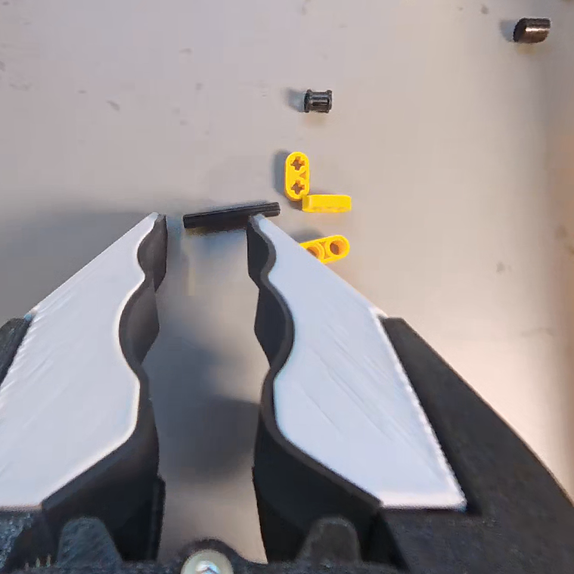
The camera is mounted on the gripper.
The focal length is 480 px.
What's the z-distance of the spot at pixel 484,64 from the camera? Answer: 17.7 cm.
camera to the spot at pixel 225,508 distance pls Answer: 14.7 cm.
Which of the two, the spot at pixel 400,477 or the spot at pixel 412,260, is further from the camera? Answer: The spot at pixel 412,260.
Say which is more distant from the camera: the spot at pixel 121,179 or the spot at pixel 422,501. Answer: The spot at pixel 121,179.
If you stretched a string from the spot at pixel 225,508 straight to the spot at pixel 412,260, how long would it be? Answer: 9.8 cm.
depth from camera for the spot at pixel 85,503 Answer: 6.3 cm.
